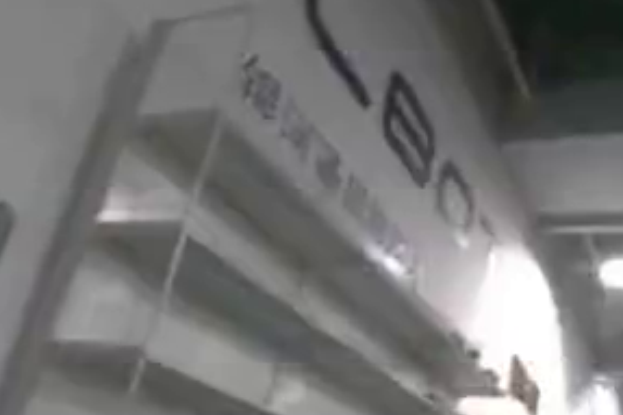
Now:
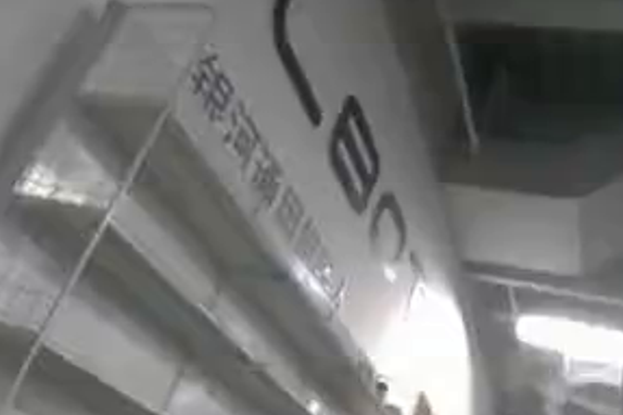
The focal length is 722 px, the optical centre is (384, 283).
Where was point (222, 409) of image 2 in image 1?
[322, 397]
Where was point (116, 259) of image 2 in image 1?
[199, 268]
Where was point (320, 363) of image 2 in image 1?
[410, 340]
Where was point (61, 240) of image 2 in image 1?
[146, 258]
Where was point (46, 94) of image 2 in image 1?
[109, 123]
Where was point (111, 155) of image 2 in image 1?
[177, 170]
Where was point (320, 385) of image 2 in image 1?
[413, 361]
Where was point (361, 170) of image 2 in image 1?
[418, 143]
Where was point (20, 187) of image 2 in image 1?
[101, 215]
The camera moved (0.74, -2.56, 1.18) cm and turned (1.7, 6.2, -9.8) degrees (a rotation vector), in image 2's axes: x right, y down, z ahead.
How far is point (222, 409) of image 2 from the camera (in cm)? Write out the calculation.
In image 1: (322, 397)
Lens distortion: small
Without the rotation = (322, 397) rotated by (-1.7, -6.2, 9.8) degrees = (221, 402)
Disparity in y = 402 - 409 = -7 px, too small to triangulate
Depth by eye ≈ 323.4 cm
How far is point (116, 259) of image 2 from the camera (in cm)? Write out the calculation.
In image 1: (199, 268)
Lens distortion: small
Without the rotation = (199, 268) rotated by (-1.7, -6.2, 9.8) degrees = (117, 250)
Disparity in y = 250 - 259 = -9 px, too small to triangulate
Depth by eye ≈ 215.5 cm
